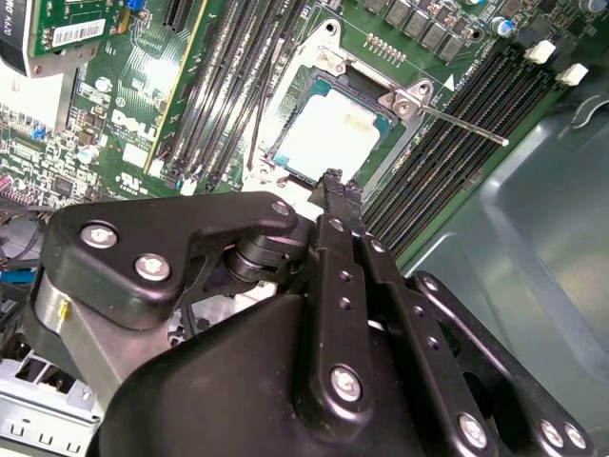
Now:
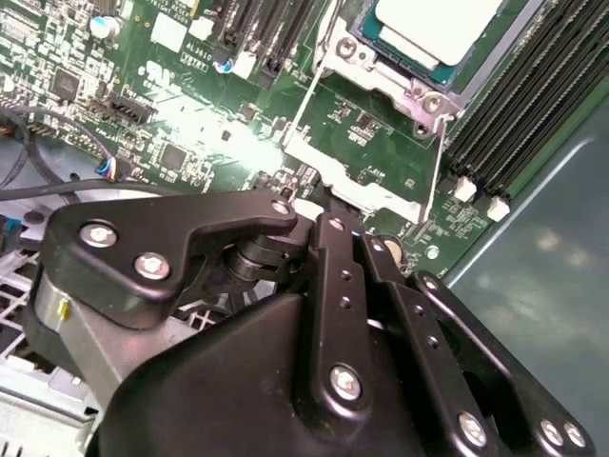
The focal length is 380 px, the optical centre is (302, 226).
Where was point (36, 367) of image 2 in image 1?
[57, 390]
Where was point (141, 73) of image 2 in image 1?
[117, 180]
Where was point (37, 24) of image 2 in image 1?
[39, 148]
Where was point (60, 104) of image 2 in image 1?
[60, 198]
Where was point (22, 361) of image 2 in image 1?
[47, 386]
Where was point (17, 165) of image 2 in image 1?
[32, 240]
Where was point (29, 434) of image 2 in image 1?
[56, 430]
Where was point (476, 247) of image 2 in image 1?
hidden
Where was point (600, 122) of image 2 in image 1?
[459, 221]
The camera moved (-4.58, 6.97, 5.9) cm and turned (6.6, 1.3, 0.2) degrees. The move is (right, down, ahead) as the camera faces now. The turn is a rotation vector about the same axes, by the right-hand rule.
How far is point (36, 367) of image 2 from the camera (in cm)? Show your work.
Same point in image 1: (57, 390)
Lens distortion: small
Corrected for the turn = (57, 390) rotated by (-6.6, -1.3, -0.2) degrees = (30, 449)
Shift in y = 449 − 367 = 82 px
Pixels from centre = 449 − 226 = 223 px
Depth = (focal length × move down − pixels from centre × move ahead) ÷ shift = (380 × 6.97 − 223 × 5.9) ÷ 82 = (2648.6 − 1315.7) ÷ 82 = 1332.9 ÷ 82 = 16.3 cm
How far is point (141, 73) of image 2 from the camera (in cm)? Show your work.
Same point in image 1: (117, 180)
Lens distortion: small
Corrected for the turn = (117, 180) rotated by (-6.6, -1.3, -0.2) degrees = (108, 224)
Shift in y = 224 − 73 = 151 px
Pixels from centre = 224 − 226 = -2 px
Depth = (focal length × move down − pixels from centre × move ahead) ÷ shift = (380 × 6.97 − (-2) × 5.9) ÷ 151 = (2648.6 − (-11.8)) ÷ 151 = 2660.4 ÷ 151 = 17.6 cm
